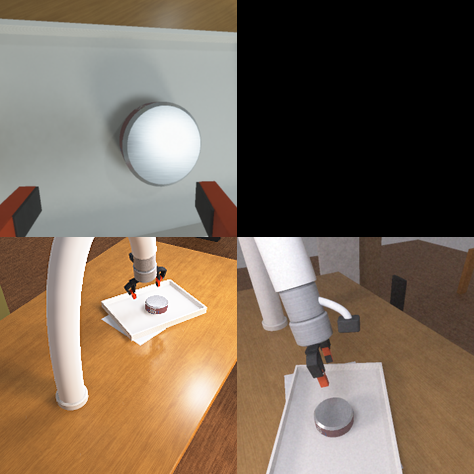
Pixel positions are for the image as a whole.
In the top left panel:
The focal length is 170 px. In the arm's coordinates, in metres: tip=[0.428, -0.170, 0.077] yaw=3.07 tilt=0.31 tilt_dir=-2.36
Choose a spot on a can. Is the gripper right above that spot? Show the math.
Can: pixel (160, 143)
Where the gripper would land: (108, 150)
Error right in the picture ≈ 0.048 m
Error up in the picture ≈ 0.012 m
Picture right, in the arm's axes = (cos(yaw), sin(yaw)) = (cos(3.07), sin(3.07)) = (-0.997, 0.072)
Picture up, in the arm's axes = (-sin(yaw), cos(yaw)) = (-0.072, -0.997)
Move = error right · picture right + error up · picture up = 0.048 · (-0.997, 0.072) + 0.012 · (-0.072, -0.997) = (-0.049, -0.009) m
Target = tip + move = (0.428, -0.170) + (-0.049, -0.009) = (0.379, -0.179) m
Length of the move = √((-0.049)² + (-0.009)²) = 0.050 m
Lined up (within 0.02 m)? 0.050 ≥ 0.02, so no
